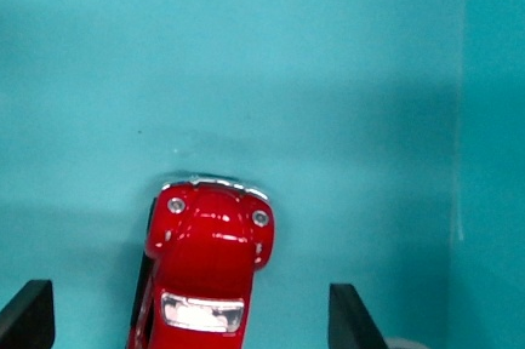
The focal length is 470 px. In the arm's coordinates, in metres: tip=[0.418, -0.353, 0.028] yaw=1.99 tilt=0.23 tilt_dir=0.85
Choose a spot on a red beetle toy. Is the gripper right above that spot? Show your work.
Red beetle toy: at (197, 314)
Where the gripper would land: (195, 293)
Offset right in the image: about 0.000 m
Offset up in the image: about -0.007 m
Image right, in the arm's axes = (cos(yaw), sin(yaw)) = (cos(1.99), sin(1.99)) = (-0.407, 0.913)
Image up, in the arm's axes = (-sin(yaw), cos(yaw)) = (-0.913, -0.407)
Move = offset right * image right + offset up * image up = 0.000 * (-0.407, 0.913) + (-0.007) * (-0.913, -0.407) = (0.006, 0.003) m
Target = tip + move = (0.418, -0.353) + (0.006, 0.003) = (0.424, -0.350) m
Distance to move = sqrt(0.006^2 + 0.003^2) = 0.007 m
Lined up (within 0.02 m)? 0.007 < 0.02, so yes
